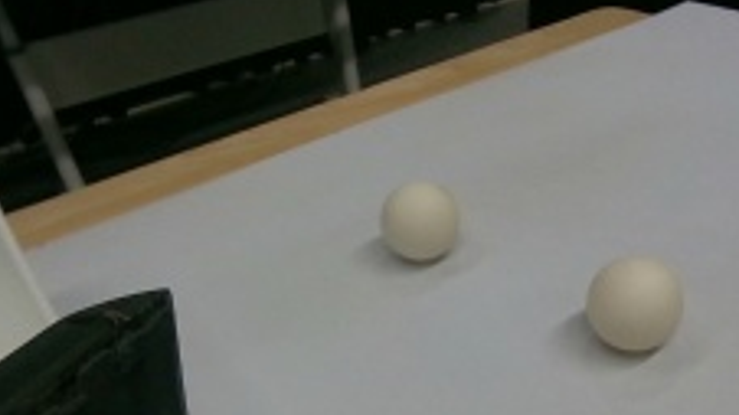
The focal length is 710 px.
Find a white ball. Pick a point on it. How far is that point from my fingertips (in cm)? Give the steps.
Where the fingertips would meet: at (532, 335), depth ≈ 11.2 cm
White ball: at (632, 308), depth ≈ 28.0 cm
Ahead = object depth - fingertip depth = 28.0 - 11.2 = 16.8 cm
Right of the fingertips ≈ 5.6 cm
Down from the fingertips ≈ -0.1 cm
Total distance = sqrt(ahead^2 + right^2 + down^2) = sqrt(16.8^2 + 5.6^2 + (-0.1)^2) = 17.7 cm
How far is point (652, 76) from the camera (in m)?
0.54
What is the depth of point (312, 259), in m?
0.37
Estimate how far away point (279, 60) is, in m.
2.22
